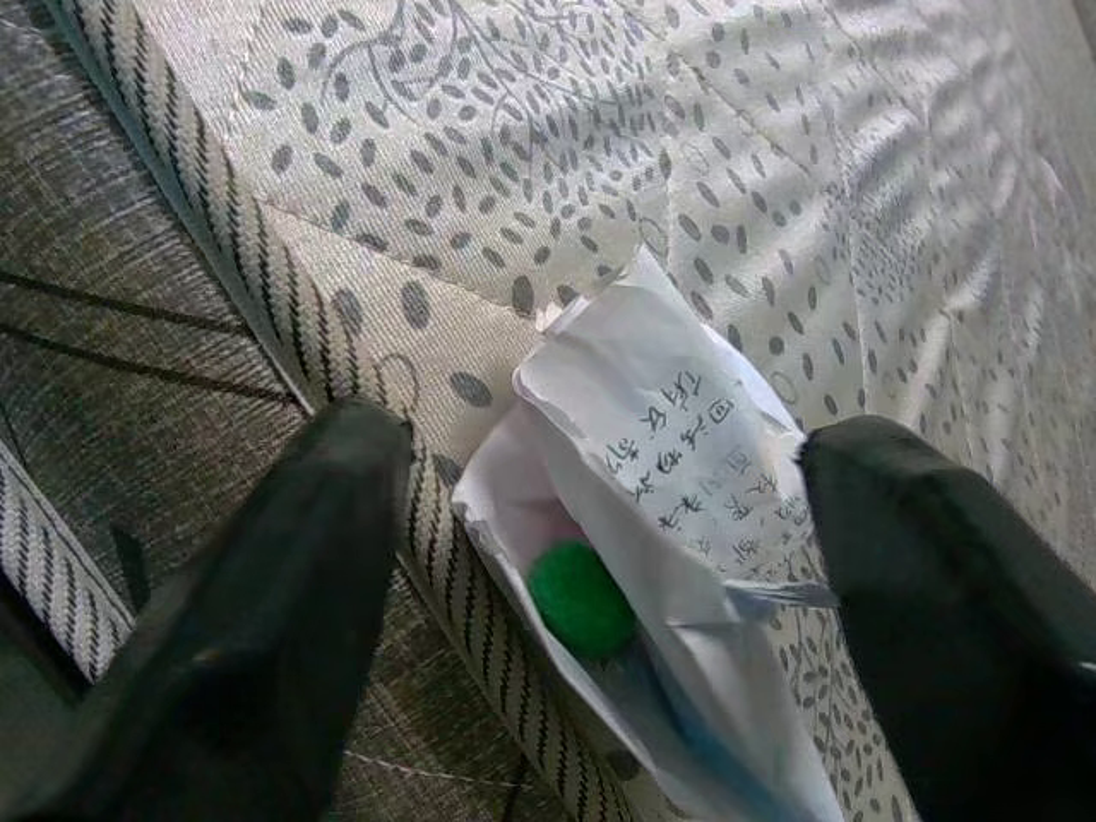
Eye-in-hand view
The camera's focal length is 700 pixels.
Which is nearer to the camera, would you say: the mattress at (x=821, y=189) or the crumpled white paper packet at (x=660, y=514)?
the crumpled white paper packet
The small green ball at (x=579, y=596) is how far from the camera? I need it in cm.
10 centimeters or so.
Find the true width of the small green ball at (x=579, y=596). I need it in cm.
Best guess: 1 centimeter.
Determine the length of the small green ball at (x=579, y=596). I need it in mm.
18 millimeters.
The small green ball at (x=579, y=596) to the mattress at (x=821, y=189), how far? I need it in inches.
It's about 7 inches.
